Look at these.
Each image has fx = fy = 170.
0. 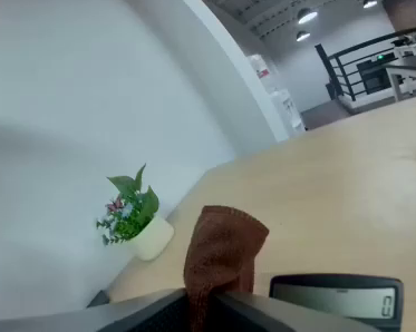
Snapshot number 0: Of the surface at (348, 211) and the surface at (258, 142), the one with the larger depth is the surface at (258, 142).
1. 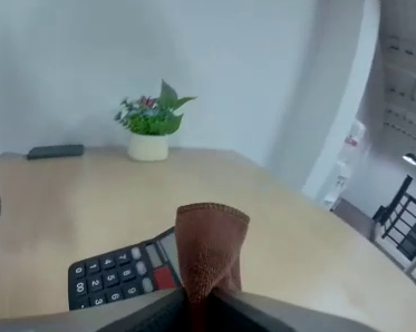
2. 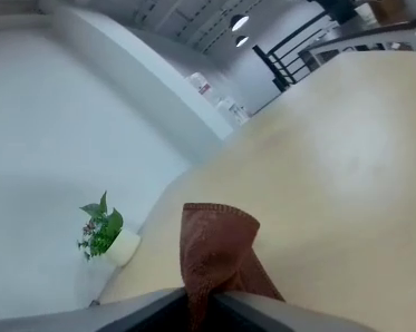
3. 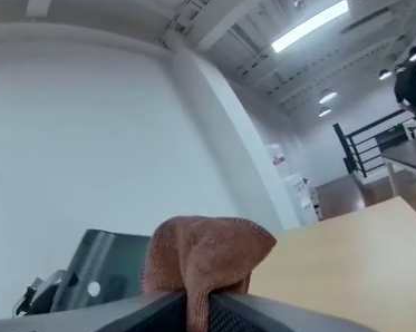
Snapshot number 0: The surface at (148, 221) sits 39.6 centimeters from the camera.
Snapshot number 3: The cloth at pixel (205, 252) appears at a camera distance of 9.0 centimeters.
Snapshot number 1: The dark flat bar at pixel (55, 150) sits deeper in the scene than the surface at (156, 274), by 23.7 centimeters.
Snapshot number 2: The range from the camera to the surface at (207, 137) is 131.9 centimeters.
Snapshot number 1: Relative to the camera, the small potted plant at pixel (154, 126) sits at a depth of 45.4 centimeters.
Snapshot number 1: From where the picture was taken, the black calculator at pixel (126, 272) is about 13.7 centimeters away.
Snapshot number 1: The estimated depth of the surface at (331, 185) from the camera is 153.1 centimeters.
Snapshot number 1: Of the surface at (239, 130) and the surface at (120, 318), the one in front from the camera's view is the surface at (120, 318).
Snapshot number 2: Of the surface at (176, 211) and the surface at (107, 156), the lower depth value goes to the surface at (176, 211).
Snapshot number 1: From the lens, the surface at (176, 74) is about 57.8 centimeters away.
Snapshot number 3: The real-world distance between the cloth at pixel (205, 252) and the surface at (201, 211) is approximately 101.9 centimeters.
